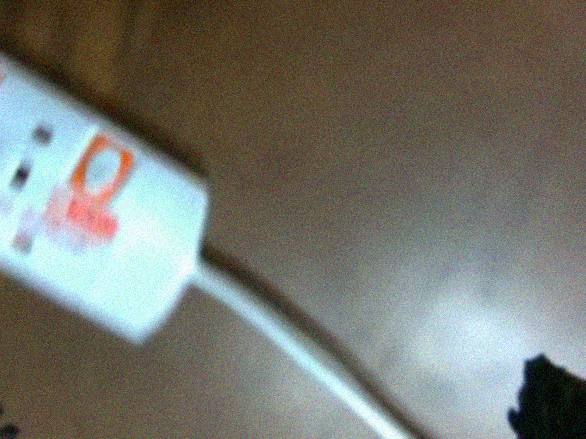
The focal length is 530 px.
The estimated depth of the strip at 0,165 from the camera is 17 cm.
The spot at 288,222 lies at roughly 22 cm from the camera.
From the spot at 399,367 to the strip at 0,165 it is 18 cm.
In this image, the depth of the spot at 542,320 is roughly 24 cm.
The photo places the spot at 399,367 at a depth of 24 cm.
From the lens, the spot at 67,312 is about 22 cm away.
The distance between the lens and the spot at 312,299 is 23 cm.
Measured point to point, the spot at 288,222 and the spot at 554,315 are 12 cm apart.
